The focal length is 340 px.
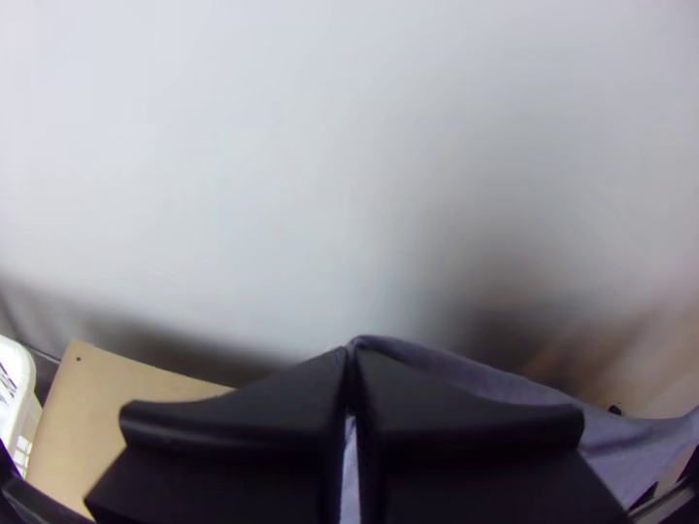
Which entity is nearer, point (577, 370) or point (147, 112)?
point (147, 112)

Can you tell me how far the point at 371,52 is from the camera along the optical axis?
28.2 centimetres

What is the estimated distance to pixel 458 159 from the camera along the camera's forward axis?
0.354 metres

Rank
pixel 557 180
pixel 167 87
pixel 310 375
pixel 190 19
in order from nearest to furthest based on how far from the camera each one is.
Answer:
pixel 310 375 < pixel 190 19 < pixel 167 87 < pixel 557 180

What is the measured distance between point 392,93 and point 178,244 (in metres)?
0.325

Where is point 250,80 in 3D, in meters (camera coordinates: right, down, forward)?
(-0.099, -0.184, 0.292)

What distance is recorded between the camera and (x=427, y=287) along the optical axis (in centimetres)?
47.1

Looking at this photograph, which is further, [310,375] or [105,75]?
[105,75]

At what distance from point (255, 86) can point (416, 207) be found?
0.749 ft

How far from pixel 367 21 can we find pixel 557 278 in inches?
18.54

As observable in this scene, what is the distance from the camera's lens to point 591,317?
0.559 metres

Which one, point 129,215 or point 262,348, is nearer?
point 129,215

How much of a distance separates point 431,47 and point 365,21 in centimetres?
7.0

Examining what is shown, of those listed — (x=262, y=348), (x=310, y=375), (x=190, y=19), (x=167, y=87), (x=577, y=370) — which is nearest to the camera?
(x=310, y=375)

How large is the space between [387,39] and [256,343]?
18.84 inches

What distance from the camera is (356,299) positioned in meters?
0.478

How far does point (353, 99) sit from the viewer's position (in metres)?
0.311

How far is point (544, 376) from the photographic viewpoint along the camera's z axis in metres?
0.684

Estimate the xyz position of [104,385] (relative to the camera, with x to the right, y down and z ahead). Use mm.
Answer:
(-311, 155, 320)

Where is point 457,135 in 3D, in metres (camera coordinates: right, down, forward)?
(0.119, -0.140, 0.336)

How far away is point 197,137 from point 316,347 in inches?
14.73

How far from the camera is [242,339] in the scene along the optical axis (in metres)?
0.524

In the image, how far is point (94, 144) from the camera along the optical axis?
310mm
